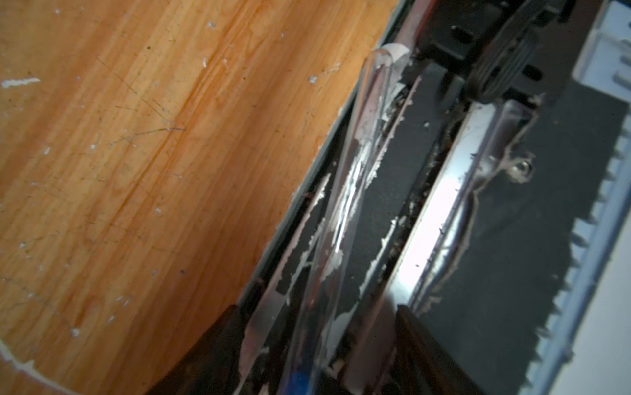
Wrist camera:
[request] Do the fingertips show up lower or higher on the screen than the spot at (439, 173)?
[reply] lower
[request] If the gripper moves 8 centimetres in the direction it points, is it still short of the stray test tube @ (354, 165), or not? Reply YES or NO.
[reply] NO
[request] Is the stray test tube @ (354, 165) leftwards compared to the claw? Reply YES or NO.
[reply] NO
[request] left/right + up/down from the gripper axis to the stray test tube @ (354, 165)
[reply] 1.7 centimetres right, then 5.1 centimetres up
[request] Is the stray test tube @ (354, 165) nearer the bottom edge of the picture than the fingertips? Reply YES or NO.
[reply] NO
